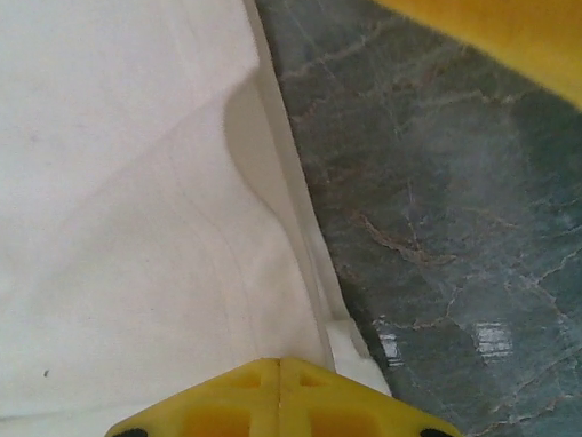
the spot at 100,197 depth estimate (cm)	13.4
sensor-to-spot at 288,42 distance (cm)	11.5
camera depth of the spot at 572,69 (cm)	10.8
the spot at 523,311 camera depth (cm)	12.8
sensor-to-spot at 9,384 distance (cm)	15.7
